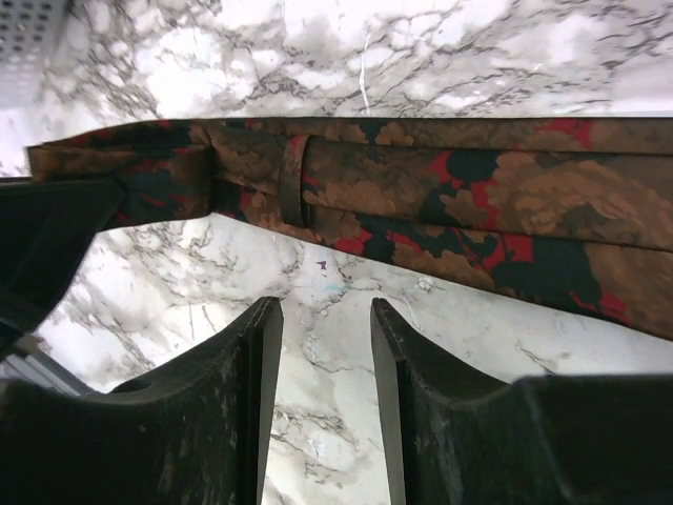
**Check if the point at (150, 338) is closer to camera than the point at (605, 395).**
No.

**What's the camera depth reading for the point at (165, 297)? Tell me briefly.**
About 33.1 centimeters from the camera.

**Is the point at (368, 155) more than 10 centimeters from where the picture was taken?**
Yes.

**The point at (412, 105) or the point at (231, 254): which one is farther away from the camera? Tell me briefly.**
That's the point at (231, 254).

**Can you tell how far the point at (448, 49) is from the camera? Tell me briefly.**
Its depth is about 17.3 centimeters.

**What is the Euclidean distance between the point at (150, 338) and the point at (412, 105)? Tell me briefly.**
29.5 centimeters

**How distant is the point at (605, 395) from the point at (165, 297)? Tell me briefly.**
roughly 34.0 centimeters

